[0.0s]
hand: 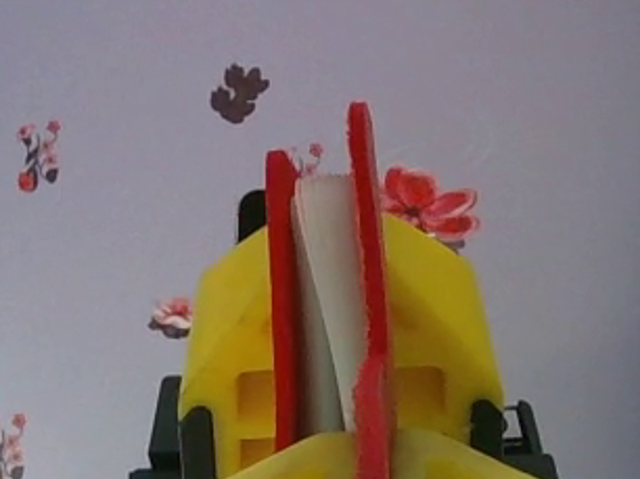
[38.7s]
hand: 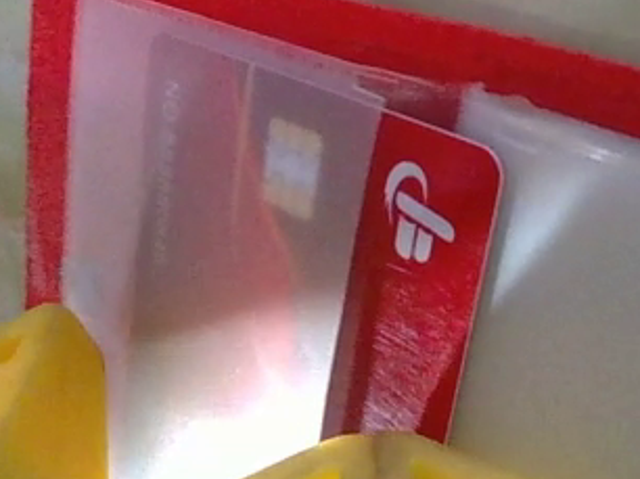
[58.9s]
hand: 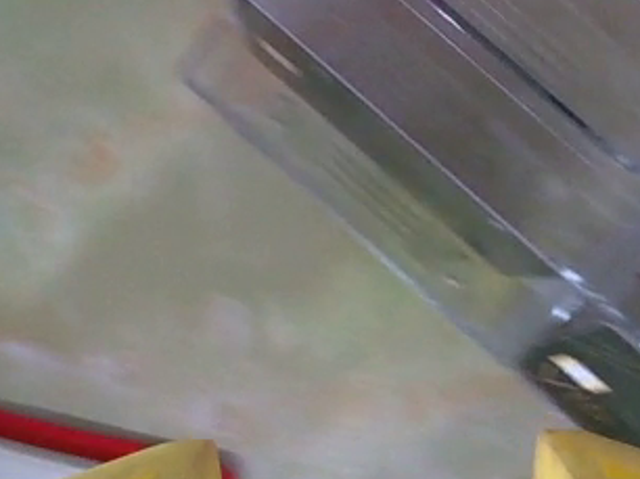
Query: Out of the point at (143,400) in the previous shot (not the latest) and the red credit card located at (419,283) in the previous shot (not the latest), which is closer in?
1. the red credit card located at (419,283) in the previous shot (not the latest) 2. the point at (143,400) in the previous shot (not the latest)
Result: 1
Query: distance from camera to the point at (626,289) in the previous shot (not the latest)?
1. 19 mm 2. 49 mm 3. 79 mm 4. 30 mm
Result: 3
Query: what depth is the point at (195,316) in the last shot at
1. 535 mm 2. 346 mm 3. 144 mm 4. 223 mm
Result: 4
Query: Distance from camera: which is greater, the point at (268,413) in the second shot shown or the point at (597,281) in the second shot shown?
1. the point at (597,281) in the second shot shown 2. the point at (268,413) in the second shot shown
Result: 2
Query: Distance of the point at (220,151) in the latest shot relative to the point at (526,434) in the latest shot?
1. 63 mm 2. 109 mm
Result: 2
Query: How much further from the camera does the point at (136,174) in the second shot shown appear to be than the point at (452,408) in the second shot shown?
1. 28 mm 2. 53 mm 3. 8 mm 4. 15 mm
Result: 1
